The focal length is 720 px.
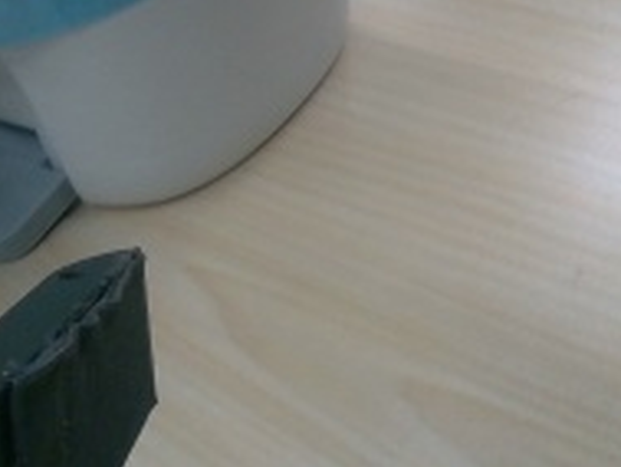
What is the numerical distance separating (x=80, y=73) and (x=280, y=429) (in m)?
0.123

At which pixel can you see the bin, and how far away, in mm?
[192,54], 234 mm

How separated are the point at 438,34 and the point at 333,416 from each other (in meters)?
0.205

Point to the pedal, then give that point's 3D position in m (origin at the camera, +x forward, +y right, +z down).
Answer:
[4,189], at (0.268, -0.111, -0.016)

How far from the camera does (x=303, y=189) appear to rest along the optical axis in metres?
0.271

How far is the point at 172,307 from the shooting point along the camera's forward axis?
238mm

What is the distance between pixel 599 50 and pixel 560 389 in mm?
181

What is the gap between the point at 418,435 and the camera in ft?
0.651

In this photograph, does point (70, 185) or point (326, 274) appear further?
point (70, 185)

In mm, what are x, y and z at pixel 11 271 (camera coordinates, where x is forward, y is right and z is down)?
(257, -104, 13)

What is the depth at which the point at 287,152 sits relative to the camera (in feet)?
0.937

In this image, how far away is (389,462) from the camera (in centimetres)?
19.4

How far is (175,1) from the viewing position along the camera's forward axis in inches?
8.56

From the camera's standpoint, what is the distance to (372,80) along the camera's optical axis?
315 mm

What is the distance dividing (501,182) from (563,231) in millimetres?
32

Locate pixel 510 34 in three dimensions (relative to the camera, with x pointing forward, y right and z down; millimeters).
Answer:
(332, 95, -94)

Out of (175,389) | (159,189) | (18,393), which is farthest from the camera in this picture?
(159,189)

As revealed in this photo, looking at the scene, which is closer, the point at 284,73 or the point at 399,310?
the point at 399,310

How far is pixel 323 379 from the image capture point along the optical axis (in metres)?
0.214
